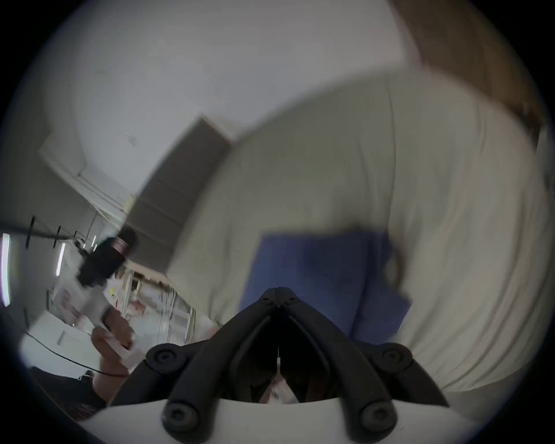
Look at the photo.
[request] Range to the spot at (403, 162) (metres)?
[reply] 0.199 metres
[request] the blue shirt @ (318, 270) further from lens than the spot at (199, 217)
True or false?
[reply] false
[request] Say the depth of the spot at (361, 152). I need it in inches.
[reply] 10.4 inches
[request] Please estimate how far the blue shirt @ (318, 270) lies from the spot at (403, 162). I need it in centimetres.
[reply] 21.6 centimetres
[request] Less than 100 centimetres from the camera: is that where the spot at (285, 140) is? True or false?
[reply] true
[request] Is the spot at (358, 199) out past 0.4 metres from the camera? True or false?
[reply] false
